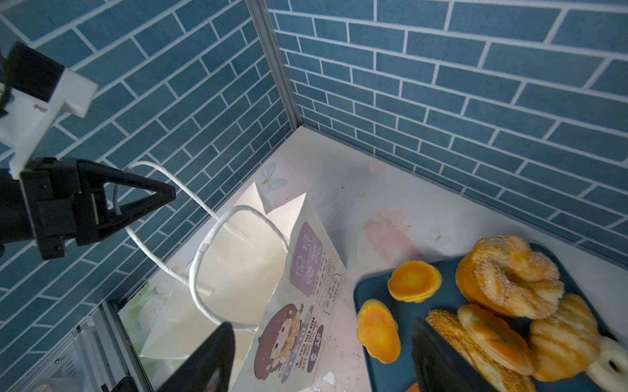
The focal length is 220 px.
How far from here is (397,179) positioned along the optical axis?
0.589 meters

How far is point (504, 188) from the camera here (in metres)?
0.466

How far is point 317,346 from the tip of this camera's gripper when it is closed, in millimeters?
344

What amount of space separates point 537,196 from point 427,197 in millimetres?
195

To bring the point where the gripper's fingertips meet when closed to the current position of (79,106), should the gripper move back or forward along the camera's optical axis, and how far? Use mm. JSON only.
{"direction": "forward", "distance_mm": 78}

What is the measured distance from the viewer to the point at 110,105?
1.410ft

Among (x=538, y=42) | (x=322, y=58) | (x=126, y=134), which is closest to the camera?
(x=538, y=42)

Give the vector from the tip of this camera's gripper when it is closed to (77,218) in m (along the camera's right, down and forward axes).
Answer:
(-0.179, -0.042, 0.070)

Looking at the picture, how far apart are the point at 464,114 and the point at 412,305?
0.353 metres

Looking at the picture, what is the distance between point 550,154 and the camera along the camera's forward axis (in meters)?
0.365

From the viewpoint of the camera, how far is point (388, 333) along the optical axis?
1.227 feet

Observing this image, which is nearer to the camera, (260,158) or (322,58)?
(322,58)

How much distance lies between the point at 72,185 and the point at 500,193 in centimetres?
65.4

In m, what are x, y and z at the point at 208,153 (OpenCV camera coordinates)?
(-0.314, -0.138, 0.623)

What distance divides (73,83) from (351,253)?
1.547 feet

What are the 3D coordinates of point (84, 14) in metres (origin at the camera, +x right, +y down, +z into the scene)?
(-0.382, -0.292, 0.361)

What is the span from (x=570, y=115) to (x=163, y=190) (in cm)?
54.3

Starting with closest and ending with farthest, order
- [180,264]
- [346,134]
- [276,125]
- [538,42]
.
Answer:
[538,42] → [180,264] → [346,134] → [276,125]

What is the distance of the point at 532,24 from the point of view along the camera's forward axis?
0.280m

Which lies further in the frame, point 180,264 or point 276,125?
point 276,125

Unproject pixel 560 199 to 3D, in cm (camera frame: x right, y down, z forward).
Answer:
(44.2, -1.2, 40.5)

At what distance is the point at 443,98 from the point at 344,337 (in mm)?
468

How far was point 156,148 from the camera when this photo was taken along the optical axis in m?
0.520

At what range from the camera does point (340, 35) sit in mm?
469

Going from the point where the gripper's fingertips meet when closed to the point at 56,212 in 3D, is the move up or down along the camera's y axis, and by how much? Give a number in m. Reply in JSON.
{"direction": "up", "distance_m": 0.047}

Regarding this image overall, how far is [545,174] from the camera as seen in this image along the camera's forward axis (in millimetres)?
393

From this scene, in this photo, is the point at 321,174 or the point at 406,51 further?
the point at 321,174
